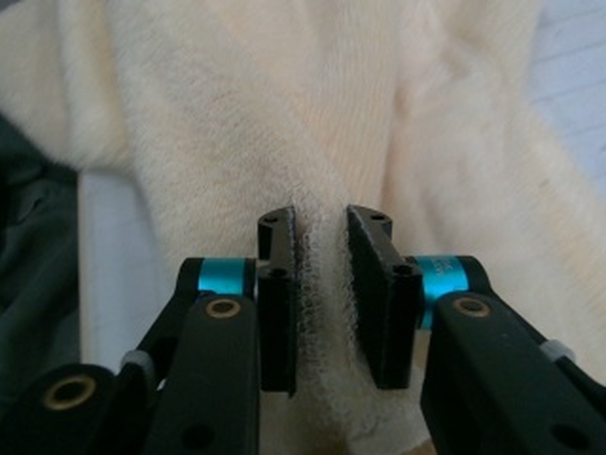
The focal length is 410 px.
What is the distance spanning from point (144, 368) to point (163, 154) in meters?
0.09

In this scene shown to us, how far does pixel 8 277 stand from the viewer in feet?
0.74

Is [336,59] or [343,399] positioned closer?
[343,399]

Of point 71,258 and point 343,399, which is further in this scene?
point 71,258

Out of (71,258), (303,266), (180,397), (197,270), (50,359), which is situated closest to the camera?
(180,397)

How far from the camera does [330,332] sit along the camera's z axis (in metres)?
0.10

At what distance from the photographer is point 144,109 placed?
14.6 centimetres

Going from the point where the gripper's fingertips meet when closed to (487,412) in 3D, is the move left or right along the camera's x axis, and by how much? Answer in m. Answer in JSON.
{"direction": "right", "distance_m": 0.021}

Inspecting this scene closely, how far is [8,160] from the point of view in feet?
0.89

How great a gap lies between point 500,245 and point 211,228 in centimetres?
8.8

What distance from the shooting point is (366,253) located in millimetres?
89

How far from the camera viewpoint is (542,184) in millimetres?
150

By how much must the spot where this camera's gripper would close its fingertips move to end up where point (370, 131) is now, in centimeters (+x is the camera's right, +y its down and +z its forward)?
(2.0, -3.8, 2.6)

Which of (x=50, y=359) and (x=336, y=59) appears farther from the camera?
(x=50, y=359)

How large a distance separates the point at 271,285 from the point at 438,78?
128 mm

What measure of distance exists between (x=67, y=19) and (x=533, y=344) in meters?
0.20

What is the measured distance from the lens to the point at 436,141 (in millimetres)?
147

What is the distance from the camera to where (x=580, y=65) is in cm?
17.6

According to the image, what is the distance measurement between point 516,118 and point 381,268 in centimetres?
11.4

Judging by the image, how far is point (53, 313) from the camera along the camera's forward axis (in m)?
0.21

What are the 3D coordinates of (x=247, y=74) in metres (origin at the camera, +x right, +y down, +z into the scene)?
(-0.020, -0.053, 0.143)

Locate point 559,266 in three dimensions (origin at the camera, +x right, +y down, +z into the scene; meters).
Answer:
(0.082, 0.012, 0.136)

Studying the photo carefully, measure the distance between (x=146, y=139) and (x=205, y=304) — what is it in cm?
9.3

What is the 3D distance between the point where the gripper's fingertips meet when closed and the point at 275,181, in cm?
2.4

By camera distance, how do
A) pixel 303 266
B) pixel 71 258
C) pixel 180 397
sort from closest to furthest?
pixel 180 397, pixel 303 266, pixel 71 258

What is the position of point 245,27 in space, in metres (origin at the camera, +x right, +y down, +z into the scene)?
(-0.024, -0.084, 0.170)

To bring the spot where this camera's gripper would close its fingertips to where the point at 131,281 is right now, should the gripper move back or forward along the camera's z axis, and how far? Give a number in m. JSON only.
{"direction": "forward", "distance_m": 0.034}
